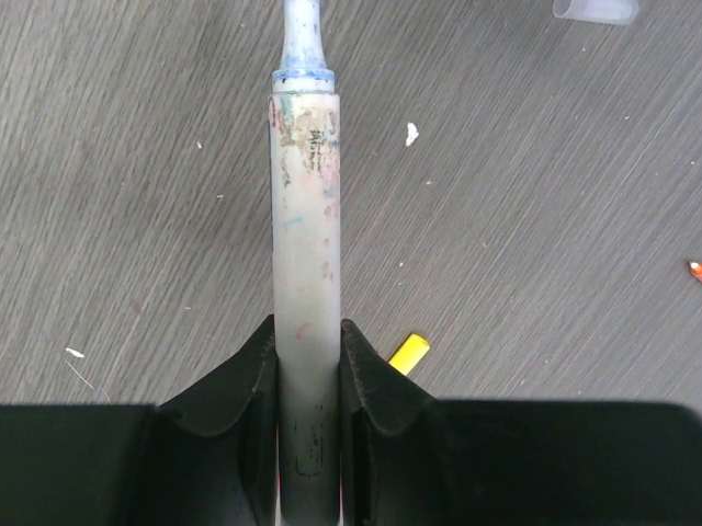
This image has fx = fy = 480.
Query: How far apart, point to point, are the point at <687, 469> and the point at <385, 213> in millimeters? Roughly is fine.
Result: 208 millimeters
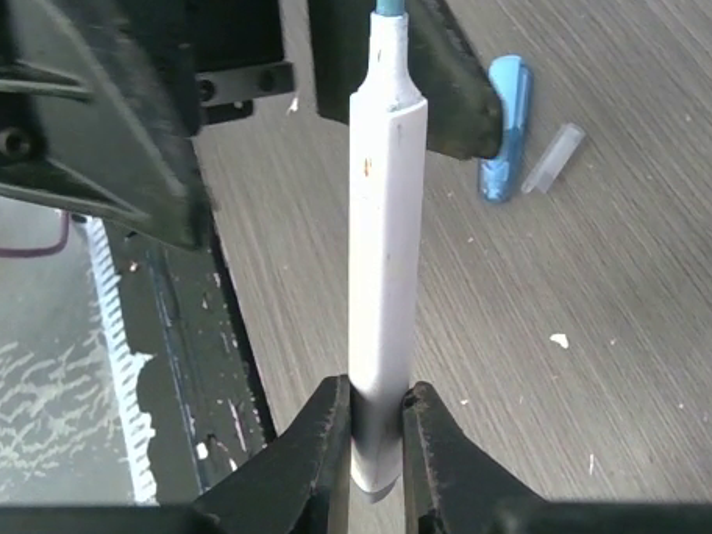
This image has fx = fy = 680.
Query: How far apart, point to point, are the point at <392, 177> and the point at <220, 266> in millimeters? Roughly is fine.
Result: 422 millimeters
